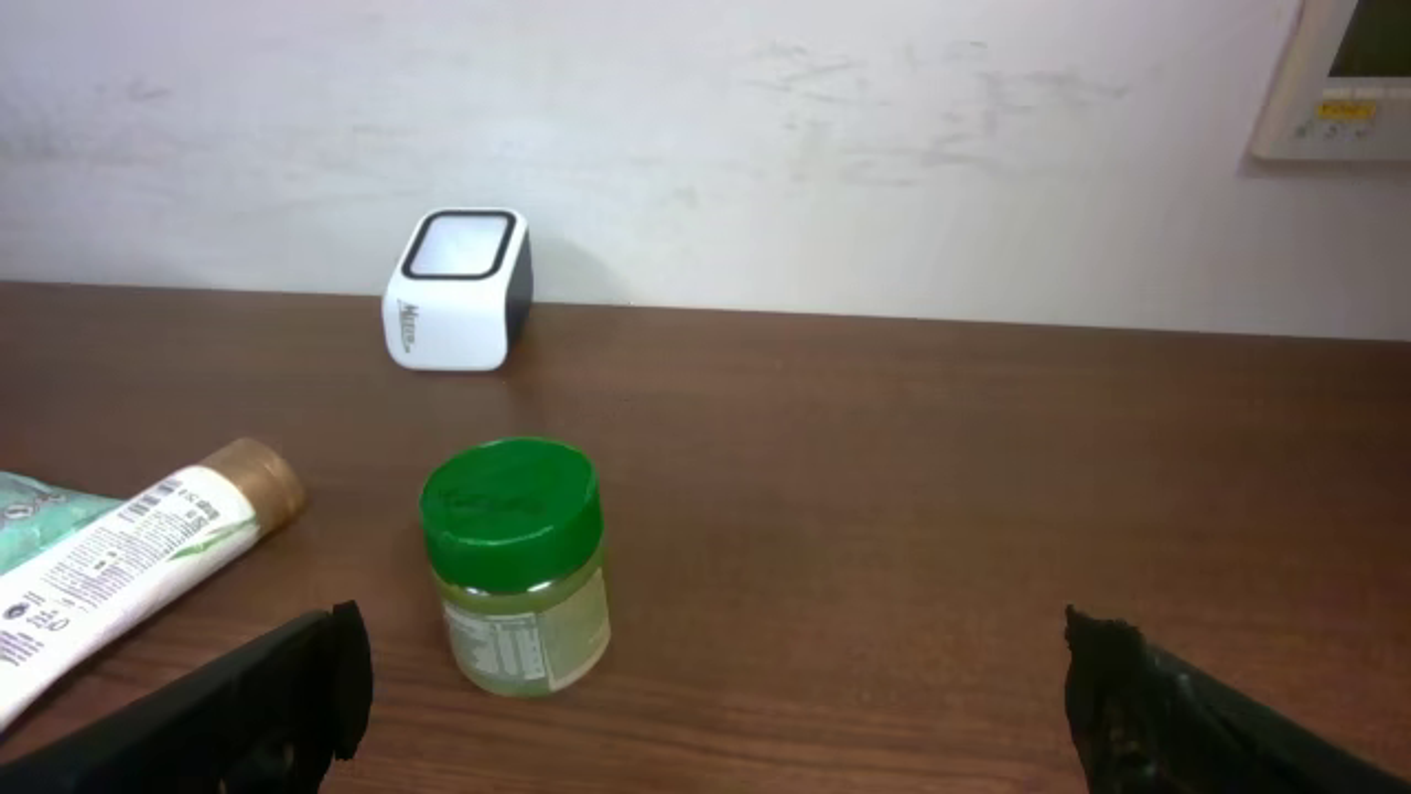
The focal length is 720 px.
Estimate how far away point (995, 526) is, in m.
0.379
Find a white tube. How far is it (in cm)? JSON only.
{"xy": [111, 574], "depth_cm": 29.5}
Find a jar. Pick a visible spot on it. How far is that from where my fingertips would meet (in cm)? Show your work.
Where the fingertips would meet: pixel (697, 657), depth ≈ 9.5 cm
Jar: pixel (512, 514), depth ≈ 25.5 cm
Ahead = object depth - fingertip depth = 25.5 - 9.5 = 16.0 cm
Right of the fingertips ≈ -6.6 cm
Down from the fingertips ≈ 0.8 cm
Straight-line distance = √(ahead² + right² + down²) = √(16.0² + (-6.6)² + 0.8²) = 17.3 cm
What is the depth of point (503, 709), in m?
0.282
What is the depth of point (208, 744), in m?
0.069
